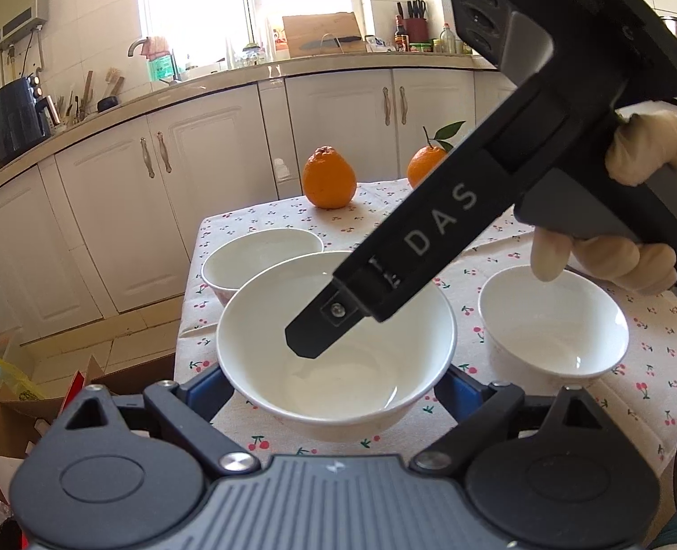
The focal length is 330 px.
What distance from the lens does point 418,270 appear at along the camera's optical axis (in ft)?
0.27

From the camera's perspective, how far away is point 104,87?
3.485 ft

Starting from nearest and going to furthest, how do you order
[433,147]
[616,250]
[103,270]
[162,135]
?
[616,250], [433,147], [162,135], [103,270]

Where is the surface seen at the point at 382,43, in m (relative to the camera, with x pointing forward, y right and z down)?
(1.328, 0.216, -1.127)

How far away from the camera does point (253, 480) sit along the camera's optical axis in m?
0.05

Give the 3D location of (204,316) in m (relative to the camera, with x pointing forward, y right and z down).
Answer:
(0.310, -0.132, 0.040)

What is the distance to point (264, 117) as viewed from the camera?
3.266ft

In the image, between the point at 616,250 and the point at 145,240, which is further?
the point at 145,240

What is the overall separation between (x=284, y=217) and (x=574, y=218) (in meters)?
0.45

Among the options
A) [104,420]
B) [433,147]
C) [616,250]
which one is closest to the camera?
[104,420]

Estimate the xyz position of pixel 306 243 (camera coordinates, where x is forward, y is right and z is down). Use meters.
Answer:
(0.317, -0.030, -0.030)

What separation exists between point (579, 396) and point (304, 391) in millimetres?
119

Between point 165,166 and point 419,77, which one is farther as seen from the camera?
point 419,77

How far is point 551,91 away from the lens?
0.06 meters

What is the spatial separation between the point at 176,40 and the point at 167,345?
1.39m

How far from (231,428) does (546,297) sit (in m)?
0.26

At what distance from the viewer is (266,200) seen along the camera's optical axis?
3.744ft

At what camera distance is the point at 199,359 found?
0.848ft

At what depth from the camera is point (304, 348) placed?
0.12 m

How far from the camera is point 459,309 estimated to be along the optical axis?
0.28 metres

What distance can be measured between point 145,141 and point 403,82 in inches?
36.26

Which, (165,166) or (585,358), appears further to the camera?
(165,166)

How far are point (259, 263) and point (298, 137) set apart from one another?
0.87m
